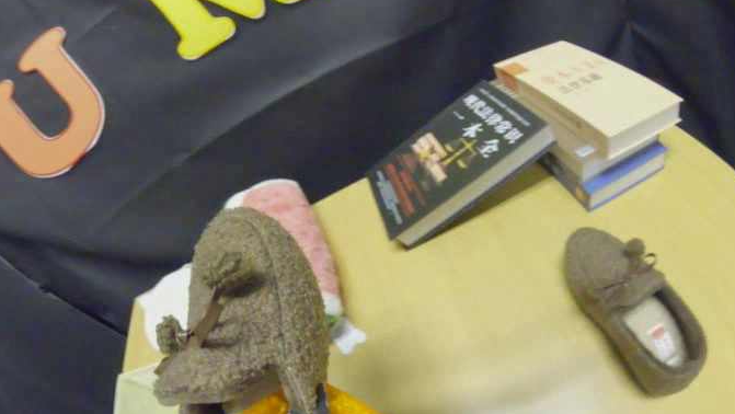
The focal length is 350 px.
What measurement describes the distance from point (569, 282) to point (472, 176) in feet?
0.655

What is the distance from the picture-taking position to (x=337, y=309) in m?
0.402

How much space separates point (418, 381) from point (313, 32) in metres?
0.654

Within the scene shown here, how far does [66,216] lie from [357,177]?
702mm

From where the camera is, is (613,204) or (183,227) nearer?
(613,204)

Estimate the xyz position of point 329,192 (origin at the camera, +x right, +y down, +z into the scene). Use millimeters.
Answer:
(-84, -38, 783)

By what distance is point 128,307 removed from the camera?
31.19 inches

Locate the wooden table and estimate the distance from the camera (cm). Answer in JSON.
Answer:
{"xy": [478, 346], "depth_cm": 35.4}

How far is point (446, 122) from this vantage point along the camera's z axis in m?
0.550

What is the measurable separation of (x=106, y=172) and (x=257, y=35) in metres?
0.447

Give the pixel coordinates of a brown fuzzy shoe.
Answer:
[253, 313]

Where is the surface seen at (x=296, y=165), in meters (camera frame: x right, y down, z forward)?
(-0.146, -0.099, 0.722)

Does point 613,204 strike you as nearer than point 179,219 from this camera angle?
Yes

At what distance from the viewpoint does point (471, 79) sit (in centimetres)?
70.8

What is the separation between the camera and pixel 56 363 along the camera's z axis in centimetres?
57.5

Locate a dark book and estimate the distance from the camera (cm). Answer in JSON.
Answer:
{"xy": [456, 160], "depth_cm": 49.3}

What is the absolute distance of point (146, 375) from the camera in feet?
1.004

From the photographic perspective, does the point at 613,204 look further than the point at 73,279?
No

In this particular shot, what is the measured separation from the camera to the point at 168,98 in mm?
562

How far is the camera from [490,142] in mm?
465
